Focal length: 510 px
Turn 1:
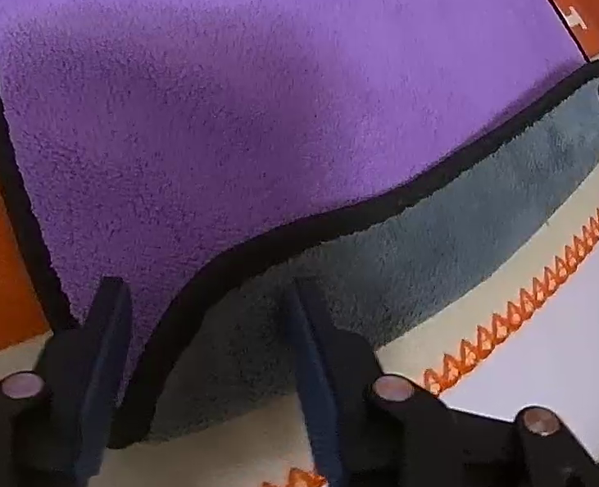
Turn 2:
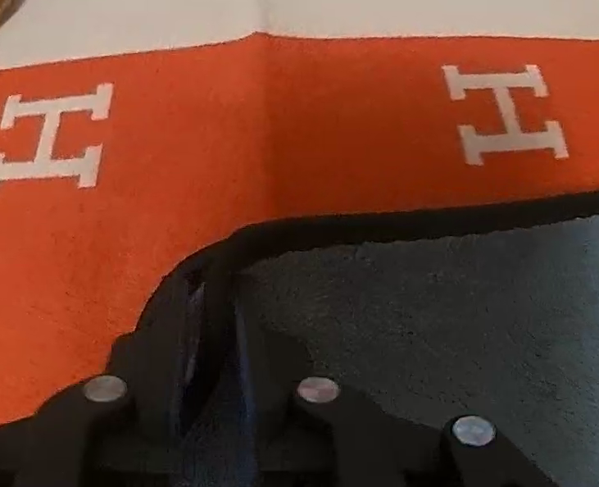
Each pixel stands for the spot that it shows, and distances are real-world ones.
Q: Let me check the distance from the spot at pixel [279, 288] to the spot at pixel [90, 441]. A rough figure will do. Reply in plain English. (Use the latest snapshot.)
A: Straight line: 8 cm.
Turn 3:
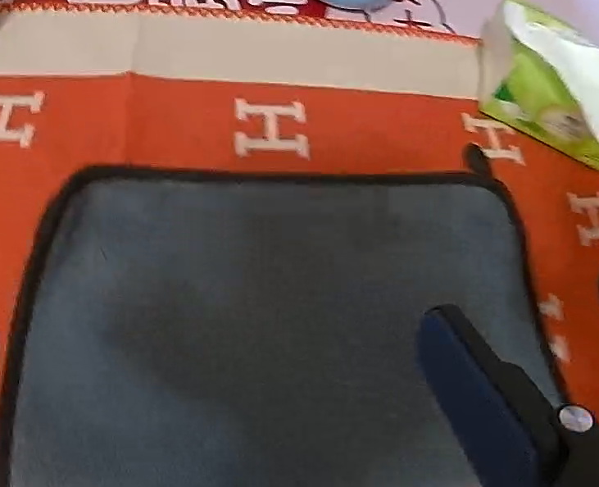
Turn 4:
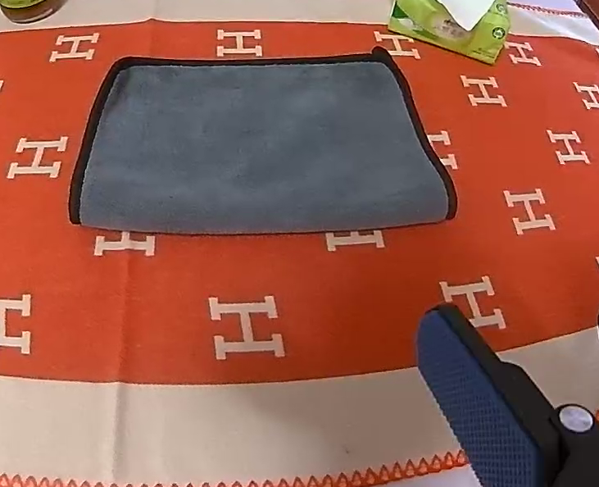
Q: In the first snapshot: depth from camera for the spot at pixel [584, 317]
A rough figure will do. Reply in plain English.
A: 21 cm from the camera.
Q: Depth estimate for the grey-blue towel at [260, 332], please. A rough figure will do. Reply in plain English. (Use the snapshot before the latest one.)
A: Around 25 cm.
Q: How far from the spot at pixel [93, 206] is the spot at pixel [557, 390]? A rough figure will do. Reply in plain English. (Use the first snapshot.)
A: About 20 cm, straight-line.
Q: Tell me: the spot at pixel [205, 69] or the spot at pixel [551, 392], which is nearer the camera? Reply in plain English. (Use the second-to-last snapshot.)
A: The spot at pixel [551, 392] sits closer.
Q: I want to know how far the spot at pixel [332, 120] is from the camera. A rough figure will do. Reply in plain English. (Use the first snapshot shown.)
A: Approximately 17 cm.
